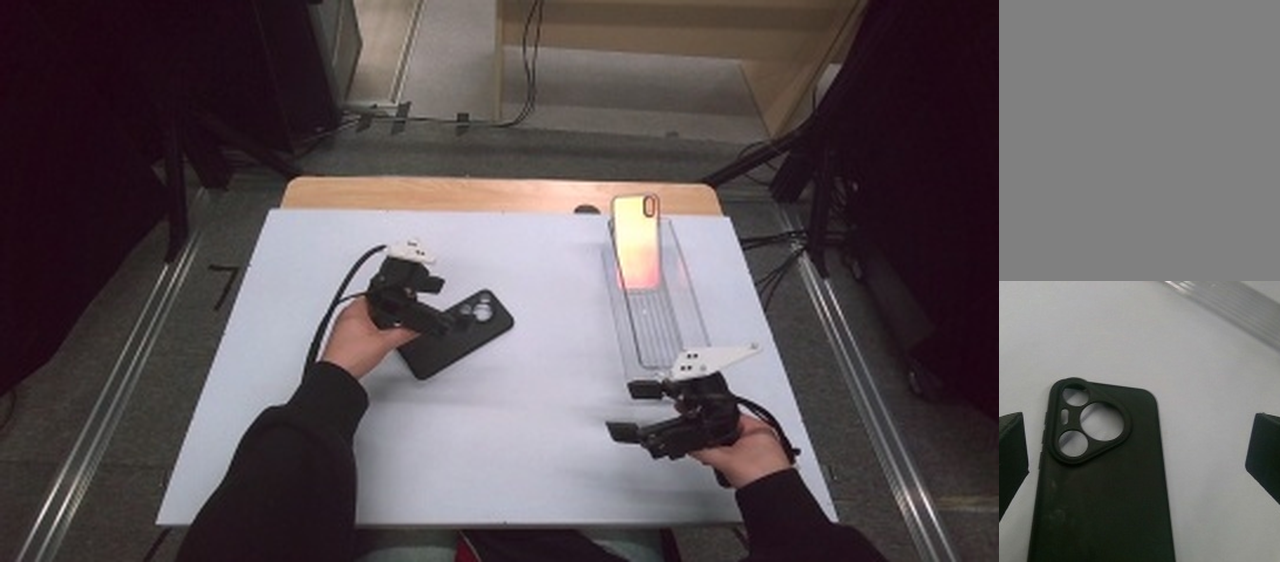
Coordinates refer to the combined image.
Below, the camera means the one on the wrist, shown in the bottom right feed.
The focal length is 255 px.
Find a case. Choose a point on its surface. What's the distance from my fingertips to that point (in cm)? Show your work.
Where the fingertips would meet: pixel (1132, 426), depth ≈ 11.2 cm
Case: pixel (1102, 480), depth ≈ 14.7 cm
Forward = object depth − fingertip depth = 14.7 − 11.2 = 3.5 cm
Right of the fingertips ≈ -1.4 cm
Down from the fingertips ≈ 3.2 cm
Total distance = √(forward² + right² + down²) = √(3.5² + (-1.4)² + 3.2²) = 4.9 cm
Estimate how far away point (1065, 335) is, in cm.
21.3
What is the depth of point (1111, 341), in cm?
22.1
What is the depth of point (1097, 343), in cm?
21.6
